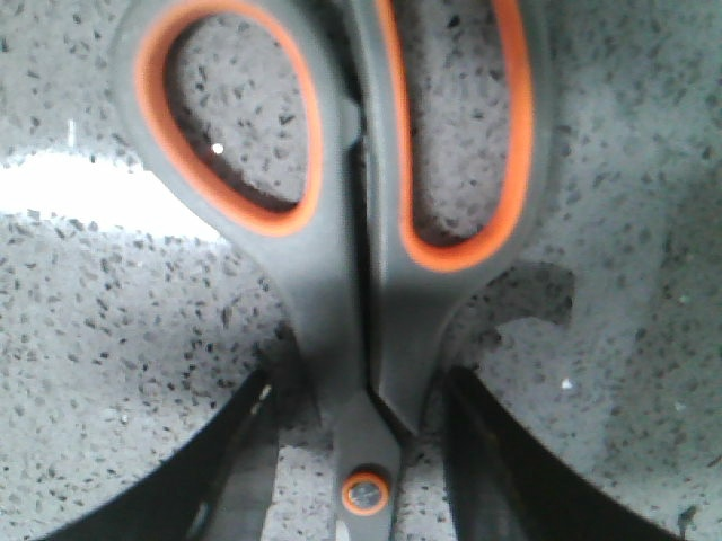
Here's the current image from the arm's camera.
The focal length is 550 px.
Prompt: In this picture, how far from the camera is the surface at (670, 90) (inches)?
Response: 4.4 inches

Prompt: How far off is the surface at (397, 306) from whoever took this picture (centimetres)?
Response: 11.1 centimetres

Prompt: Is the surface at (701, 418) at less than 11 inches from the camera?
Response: yes

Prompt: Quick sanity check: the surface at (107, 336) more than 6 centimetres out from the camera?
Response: yes

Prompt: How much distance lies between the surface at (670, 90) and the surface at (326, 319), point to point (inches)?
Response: 3.3 inches

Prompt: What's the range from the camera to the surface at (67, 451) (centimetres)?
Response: 12.9 centimetres

